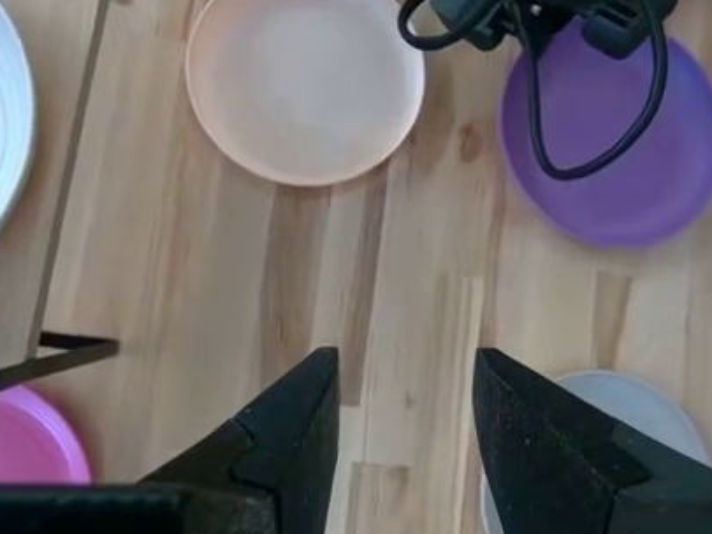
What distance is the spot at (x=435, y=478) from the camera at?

About 43 centimetres.

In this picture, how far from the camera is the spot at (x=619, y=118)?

About 49 centimetres.

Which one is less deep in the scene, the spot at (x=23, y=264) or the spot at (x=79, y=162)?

The spot at (x=23, y=264).

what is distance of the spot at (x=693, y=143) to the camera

About 48 centimetres.

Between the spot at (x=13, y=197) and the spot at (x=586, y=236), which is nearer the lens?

The spot at (x=13, y=197).

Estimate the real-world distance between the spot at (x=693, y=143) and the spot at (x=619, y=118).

About 6 centimetres.

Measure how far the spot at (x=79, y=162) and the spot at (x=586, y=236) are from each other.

About 41 centimetres.

